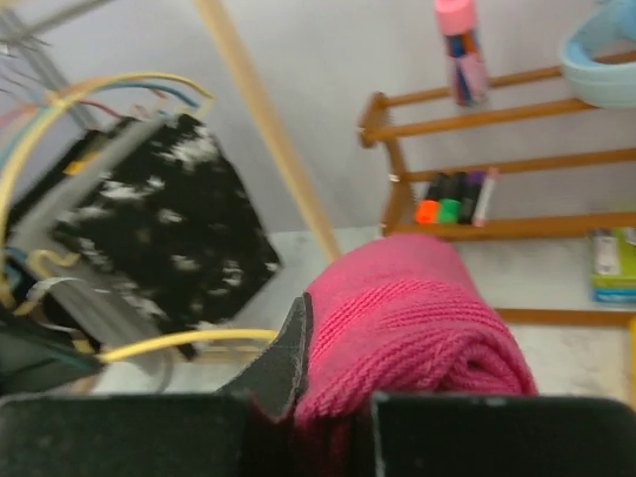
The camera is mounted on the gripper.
- pixel (100, 222) distance from viewpoint: 21.0 inches
- dist pixel (252, 279) to pixel (100, 222): 8.8 inches
- pixel (448, 380) ↔ pixel (526, 275) distance: 27.2 inches
- depth reading for pixel (526, 275): 27.8 inches
- measured distance pixel (93, 209) to pixel (414, 189): 18.5 inches
- pixel (252, 279) vs pixel (448, 380) nearer camera: Pixel (448, 380)
- depth at pixel (84, 136): 27.9 inches
- pixel (93, 209) distance from lens: 21.0 inches
